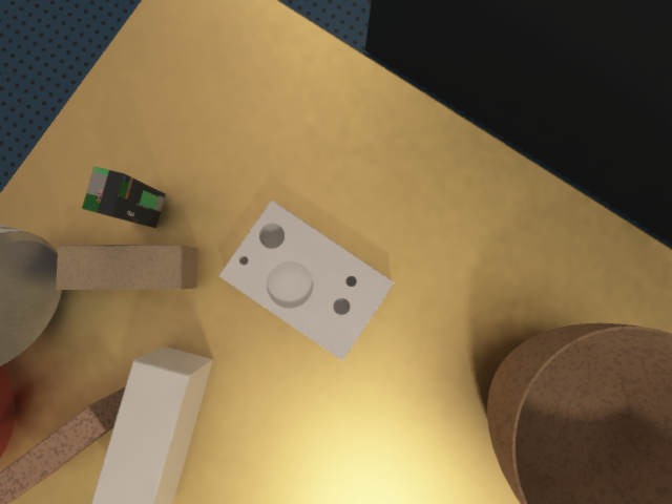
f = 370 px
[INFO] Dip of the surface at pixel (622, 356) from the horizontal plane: 67°
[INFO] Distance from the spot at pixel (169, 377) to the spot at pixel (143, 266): 7.1 centimetres
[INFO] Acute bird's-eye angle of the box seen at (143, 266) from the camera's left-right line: 0°
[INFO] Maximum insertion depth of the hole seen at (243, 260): 0.7 centimetres
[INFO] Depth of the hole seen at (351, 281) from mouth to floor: 0.9 centimetres
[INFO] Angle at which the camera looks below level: 86°
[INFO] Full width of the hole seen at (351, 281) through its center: 0.7 centimetres
